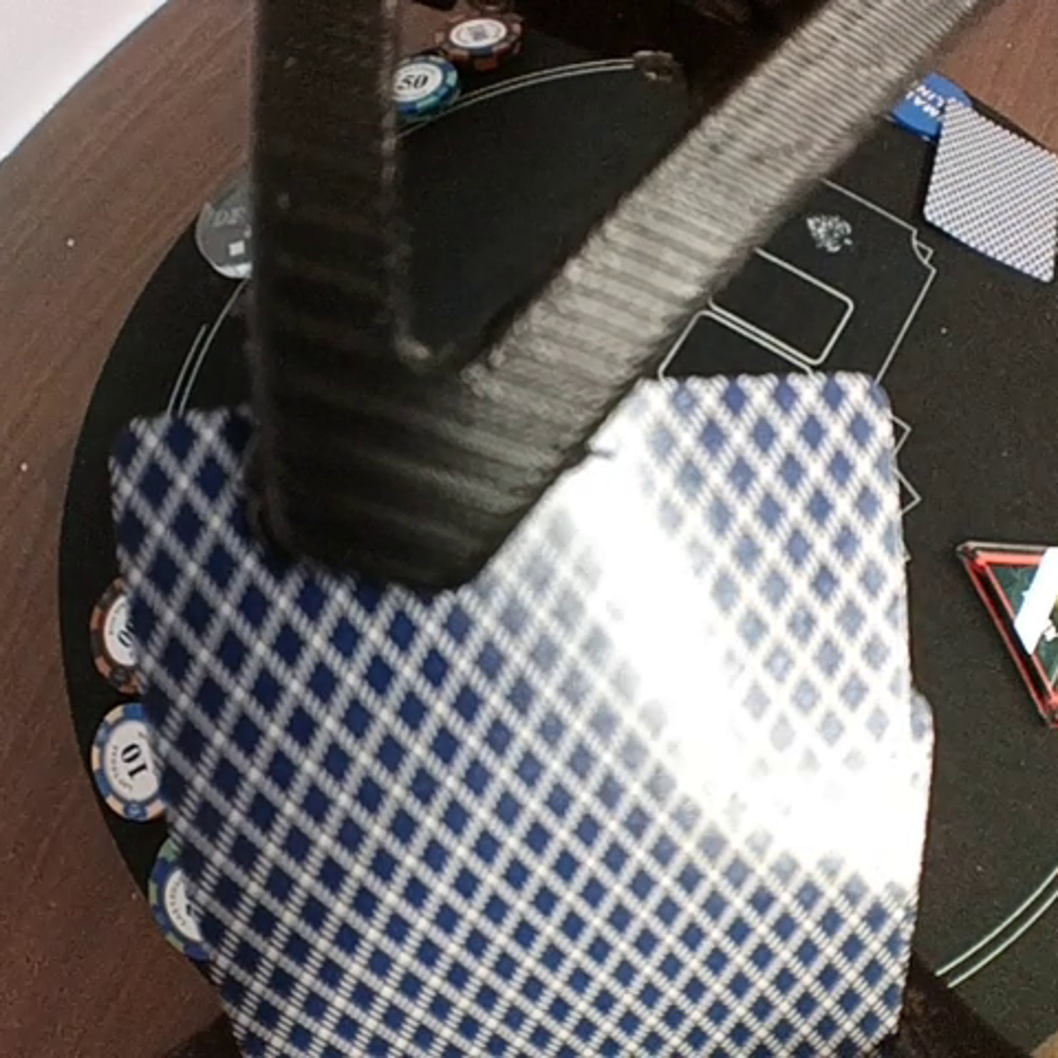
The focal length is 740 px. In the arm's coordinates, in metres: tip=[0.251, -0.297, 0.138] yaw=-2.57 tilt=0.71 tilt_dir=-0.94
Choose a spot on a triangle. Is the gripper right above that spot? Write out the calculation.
Triangle: pixel (1048, 596)
Where the gripper would land: (597, 935)
Offset right in the picture ≈ 0.147 m
Offset up in the picture ≈ 0.073 m
Picture right, in the arm's axes = (cos(yaw), sin(yaw)) = (cos(-2.57), sin(-2.57)) = (-0.841, -0.541)
Picture up, in the arm's axes = (-sin(yaw), cos(yaw)) = (0.541, -0.841)
Move = offset right × picture right + offset up × picture up = 0.147 × (-0.841, -0.541) + 0.073 × (0.541, -0.841) = (-0.084, -0.141) m
Goal = tip + move = (0.251, -0.297) + (-0.084, -0.141) = (0.167, -0.438) m
Length of the move = √((-0.084)² + (-0.141)²) = 0.164 m
Lined up (within 0.02 m)? 0.164 ≥ 0.02, so no
